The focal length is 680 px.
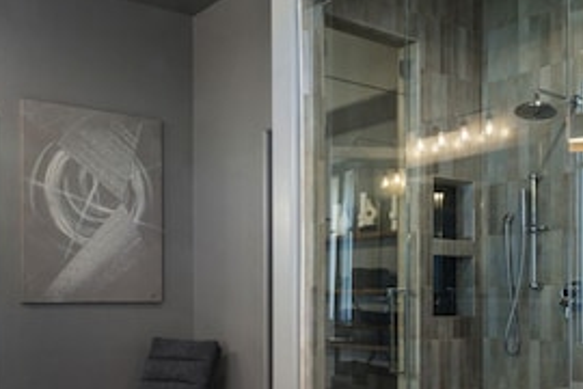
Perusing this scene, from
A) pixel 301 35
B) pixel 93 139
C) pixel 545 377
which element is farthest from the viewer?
pixel 93 139

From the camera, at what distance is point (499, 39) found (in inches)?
172

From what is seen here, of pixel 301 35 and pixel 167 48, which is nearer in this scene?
pixel 301 35

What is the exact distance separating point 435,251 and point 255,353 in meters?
1.66

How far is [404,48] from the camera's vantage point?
12.3 feet

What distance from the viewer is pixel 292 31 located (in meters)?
3.31

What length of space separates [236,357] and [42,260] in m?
1.62

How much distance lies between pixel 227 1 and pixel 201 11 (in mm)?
321

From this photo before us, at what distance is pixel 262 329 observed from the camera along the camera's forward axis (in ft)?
15.9

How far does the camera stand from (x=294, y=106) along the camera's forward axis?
326 centimetres

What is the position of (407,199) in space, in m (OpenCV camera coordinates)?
(0.57, 0.04, 3.71)

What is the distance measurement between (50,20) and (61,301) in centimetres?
206

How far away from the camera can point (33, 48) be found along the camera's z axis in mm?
4757

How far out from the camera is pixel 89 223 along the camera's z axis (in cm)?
485

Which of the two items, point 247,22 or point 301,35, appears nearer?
point 301,35

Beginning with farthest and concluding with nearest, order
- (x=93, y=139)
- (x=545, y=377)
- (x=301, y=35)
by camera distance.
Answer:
(x=93, y=139) → (x=545, y=377) → (x=301, y=35)

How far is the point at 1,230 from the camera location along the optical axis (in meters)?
4.42

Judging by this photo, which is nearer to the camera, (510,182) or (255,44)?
(510,182)

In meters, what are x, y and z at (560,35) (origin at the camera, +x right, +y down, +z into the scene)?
(1.44, -0.86, 4.23)

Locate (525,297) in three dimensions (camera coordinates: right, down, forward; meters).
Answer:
(1.29, 0.60, 4.12)

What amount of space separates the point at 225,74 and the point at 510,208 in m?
2.33

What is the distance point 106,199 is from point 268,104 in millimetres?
1383

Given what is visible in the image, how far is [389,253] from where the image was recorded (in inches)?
138
